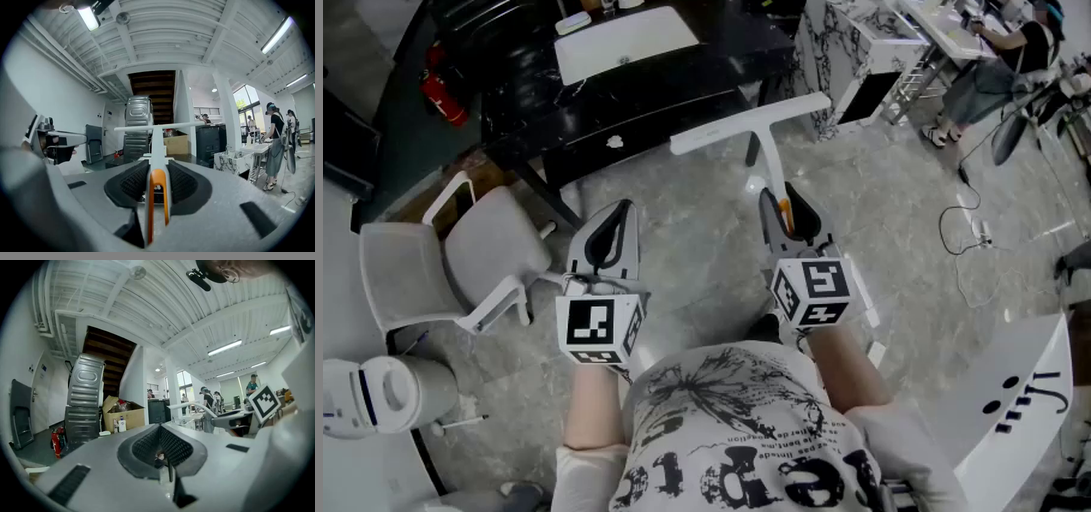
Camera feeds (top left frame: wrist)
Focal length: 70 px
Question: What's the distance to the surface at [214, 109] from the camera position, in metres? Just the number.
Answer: 4.85

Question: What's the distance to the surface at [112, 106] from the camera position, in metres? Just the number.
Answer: 3.04

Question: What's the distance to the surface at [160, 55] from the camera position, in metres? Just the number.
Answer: 1.33

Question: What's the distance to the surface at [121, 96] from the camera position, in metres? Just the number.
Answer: 2.57

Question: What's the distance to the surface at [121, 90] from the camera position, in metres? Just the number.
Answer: 2.38

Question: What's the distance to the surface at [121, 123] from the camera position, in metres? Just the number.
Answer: 3.37

